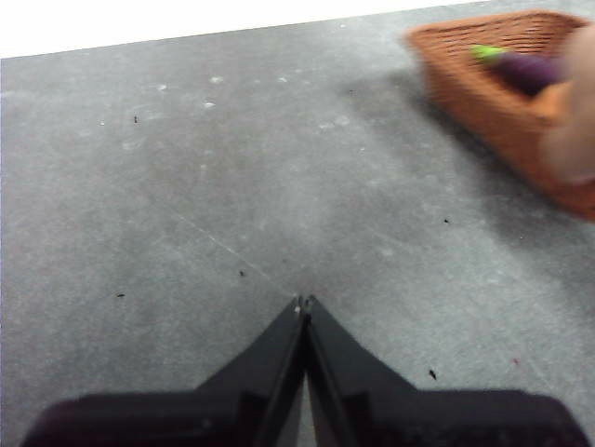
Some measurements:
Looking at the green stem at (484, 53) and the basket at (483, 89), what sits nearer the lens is the basket.
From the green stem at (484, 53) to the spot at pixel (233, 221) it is 29 cm.
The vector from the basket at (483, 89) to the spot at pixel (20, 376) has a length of 35 cm.
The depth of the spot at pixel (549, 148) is 26 cm.
